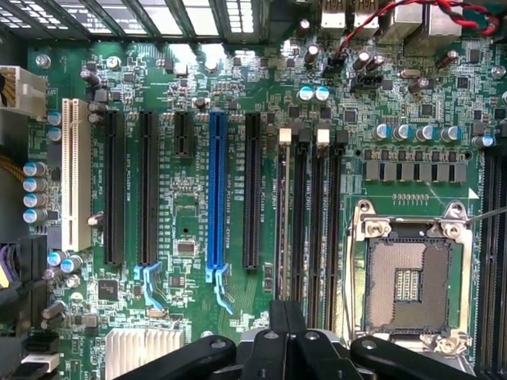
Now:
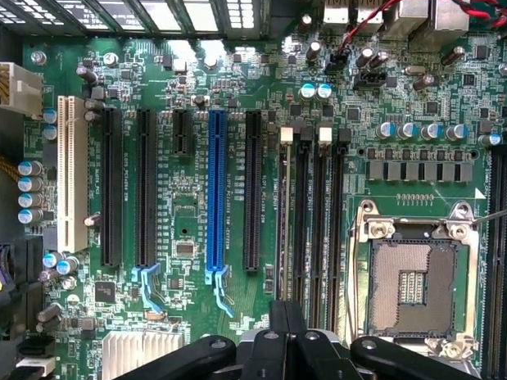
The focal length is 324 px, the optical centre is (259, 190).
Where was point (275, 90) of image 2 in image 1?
[274, 93]
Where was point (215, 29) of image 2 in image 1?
[216, 33]
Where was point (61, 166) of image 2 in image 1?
[65, 167]
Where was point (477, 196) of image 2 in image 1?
[470, 196]
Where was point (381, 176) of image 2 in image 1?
[377, 176]
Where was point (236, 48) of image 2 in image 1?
[236, 52]
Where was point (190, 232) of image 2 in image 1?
[191, 232]
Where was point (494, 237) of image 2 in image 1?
[487, 236]
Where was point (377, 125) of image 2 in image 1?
[374, 127]
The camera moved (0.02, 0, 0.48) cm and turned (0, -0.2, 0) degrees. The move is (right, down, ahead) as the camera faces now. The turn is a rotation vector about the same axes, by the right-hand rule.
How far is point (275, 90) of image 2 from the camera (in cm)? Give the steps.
In image 1: (274, 93)
Lens distortion: small
Without the rotation = (274, 93) rotated by (0, 0.2, 0) degrees = (275, 93)
Disparity in y = 93 - 90 = 3 px, too small to triangulate
Depth by eye ≈ 18.8 cm
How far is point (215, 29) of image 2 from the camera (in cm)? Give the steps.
In image 1: (216, 33)
Lens distortion: small
Without the rotation = (216, 33) rotated by (0, 0.2, 0) degrees = (217, 33)
Disparity in y = 33 - 29 = 4 px, too small to triangulate
Depth by eye ≈ 17.8 cm
